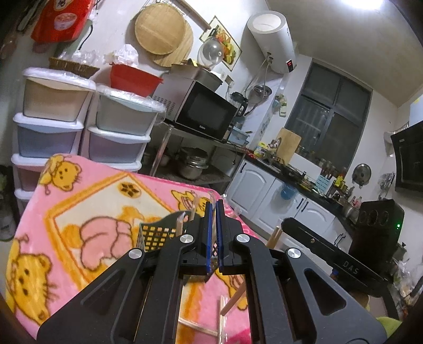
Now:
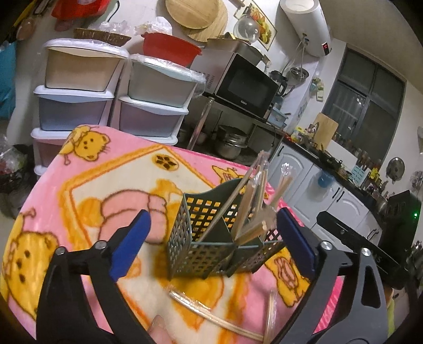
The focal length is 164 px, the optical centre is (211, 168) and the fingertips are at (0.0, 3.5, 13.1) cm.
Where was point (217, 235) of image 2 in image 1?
[170, 253]
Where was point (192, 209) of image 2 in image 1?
[148, 234]
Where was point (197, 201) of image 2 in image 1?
[150, 228]
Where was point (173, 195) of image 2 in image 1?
[137, 220]
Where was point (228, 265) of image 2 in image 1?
[182, 276]
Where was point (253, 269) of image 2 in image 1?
[205, 279]
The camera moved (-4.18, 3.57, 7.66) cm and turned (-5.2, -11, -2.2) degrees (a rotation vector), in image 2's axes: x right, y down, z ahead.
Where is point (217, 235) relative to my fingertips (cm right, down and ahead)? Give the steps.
In image 1: (170, 253)
Lens distortion: too large to triangulate
Depth by eye ~ 22.6 cm
Right of the camera ~ 1.0 cm
Down from the camera ~ 9.9 cm
Offset = (right, down, depth) - fingertips = (1.0, 9.9, 22.6) - (0.0, 3.5, 13.1) = (1.0, 6.4, 9.5) cm
Would closing now pinch that exact spot? no
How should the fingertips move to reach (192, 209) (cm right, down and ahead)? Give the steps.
In image 1: (148, 234)
Lens distortion: too large to triangulate
Depth by eye ~ 23.4 cm
Right of the camera ~ -2.7 cm
Down from the camera ~ 6.0 cm
Offset = (right, down, depth) - fingertips = (-2.7, 6.0, 23.4) - (0.0, 3.5, 13.1) = (-2.7, 2.5, 10.3) cm
Would closing now pinch that exact spot? no
